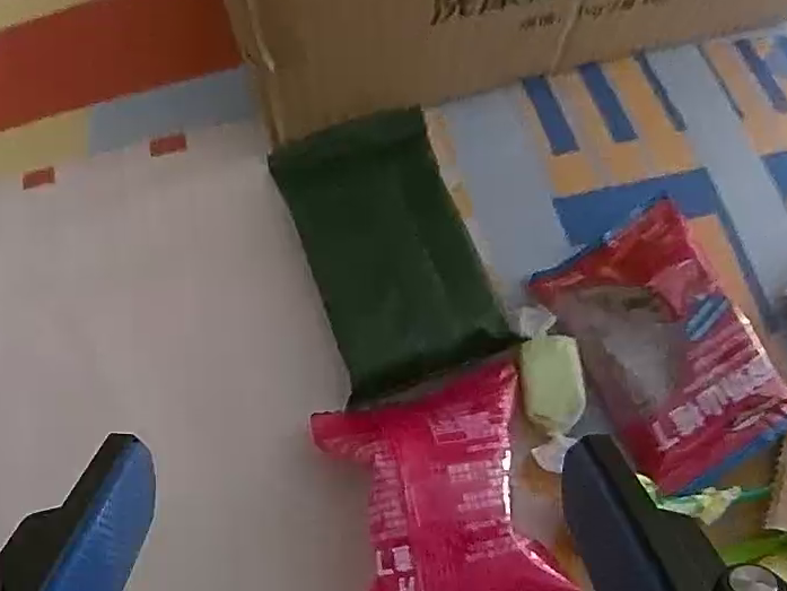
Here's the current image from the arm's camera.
Operator: Suppose you tipped the photo onto its side so its top edge faced right. Which of the dark green packet at (x=390, y=266) or the pink packet at (x=446, y=537) would sit nearer the left edge?
Robot: the pink packet
Operator: If the robot collected items in top-down order as shown in the photo, which of the pink packet at (x=446, y=537) or the dark green packet at (x=390, y=266) would be collected later?
Robot: the pink packet
